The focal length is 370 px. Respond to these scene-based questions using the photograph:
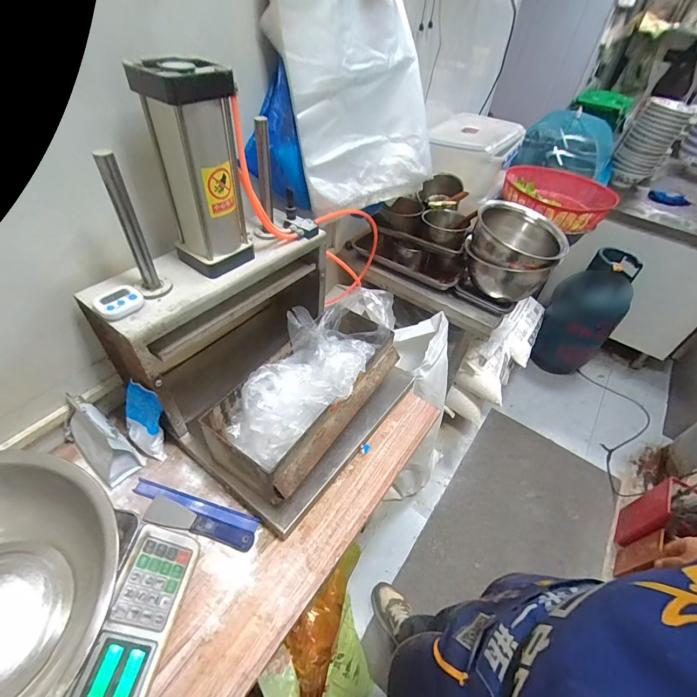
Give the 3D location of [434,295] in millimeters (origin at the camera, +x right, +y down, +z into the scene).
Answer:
(285, -177, 1230)

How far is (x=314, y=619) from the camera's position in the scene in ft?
3.28

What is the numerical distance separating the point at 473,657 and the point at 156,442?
26.35 inches

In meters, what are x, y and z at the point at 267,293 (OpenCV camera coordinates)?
(-0.181, -0.123, 0.830)

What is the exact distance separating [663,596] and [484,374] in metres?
1.30

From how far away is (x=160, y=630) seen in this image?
22.41 inches

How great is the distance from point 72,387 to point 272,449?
0.46 m

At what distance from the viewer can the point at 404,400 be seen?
0.96 metres

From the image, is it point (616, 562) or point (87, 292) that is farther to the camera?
point (616, 562)

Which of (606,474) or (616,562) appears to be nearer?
(616,562)

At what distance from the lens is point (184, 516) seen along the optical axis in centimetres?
71.3

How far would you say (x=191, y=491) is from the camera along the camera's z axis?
75.1 cm

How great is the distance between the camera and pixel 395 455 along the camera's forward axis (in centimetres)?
84.2

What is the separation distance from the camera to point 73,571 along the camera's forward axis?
55.7 cm

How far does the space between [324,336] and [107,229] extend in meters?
0.47

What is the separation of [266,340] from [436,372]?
19.98 inches

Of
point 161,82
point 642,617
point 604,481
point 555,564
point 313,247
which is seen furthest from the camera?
point 604,481

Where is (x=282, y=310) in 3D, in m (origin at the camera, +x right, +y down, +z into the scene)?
(-0.205, -0.118, 1.143)

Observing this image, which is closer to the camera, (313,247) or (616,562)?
(313,247)

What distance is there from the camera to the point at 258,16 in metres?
0.72

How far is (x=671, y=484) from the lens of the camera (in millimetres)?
1390

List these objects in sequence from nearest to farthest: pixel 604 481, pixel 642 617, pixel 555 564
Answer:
pixel 642 617 → pixel 555 564 → pixel 604 481

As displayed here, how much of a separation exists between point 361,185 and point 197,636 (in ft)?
3.41
